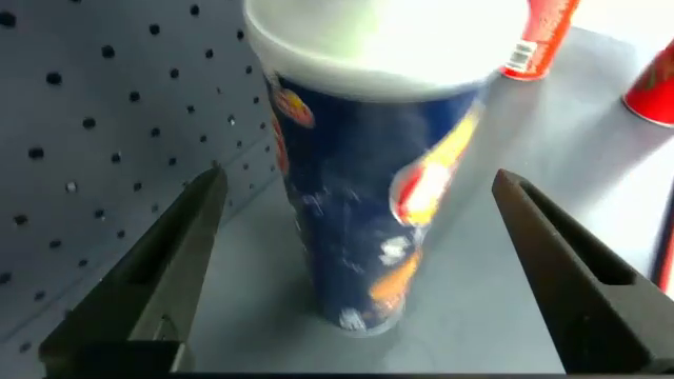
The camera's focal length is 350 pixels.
[request] Less than 8 cm between the lens and the blue can at (380, 190)?
1. Yes 2. No
[reply] 2
[request] Less than 22 cm between the lens and the point at (93, 121)?
1. Yes 2. No
[reply] 1
[request] Less than 32 cm between the lens and the point at (506, 80)?
1. Yes 2. No
[reply] 2
[request] Less than 14 cm between the lens and the point at (292, 334)?
1. No 2. Yes
[reply] 1
